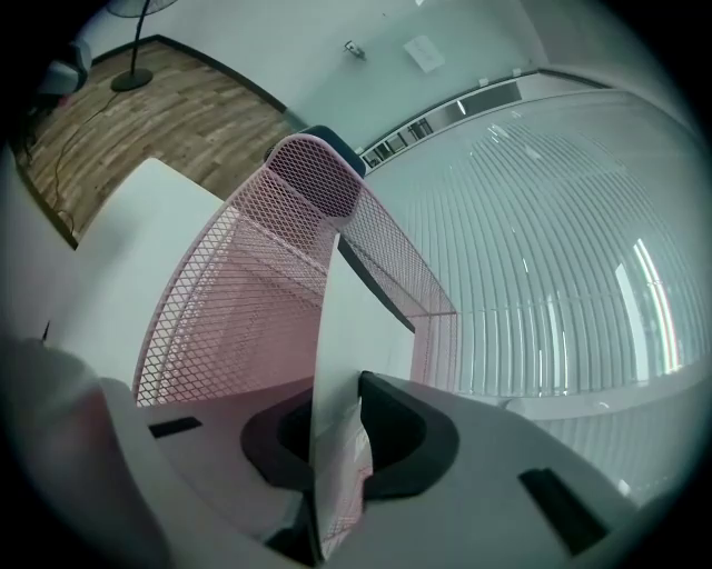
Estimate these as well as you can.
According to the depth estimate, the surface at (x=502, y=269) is twenty-seven centimetres from the camera.
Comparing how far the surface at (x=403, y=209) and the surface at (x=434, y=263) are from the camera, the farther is the surface at (x=403, y=209).
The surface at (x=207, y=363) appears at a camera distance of sixteen centimetres.
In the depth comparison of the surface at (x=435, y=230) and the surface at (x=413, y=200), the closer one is the surface at (x=435, y=230).
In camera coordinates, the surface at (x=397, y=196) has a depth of sixty-three centimetres.
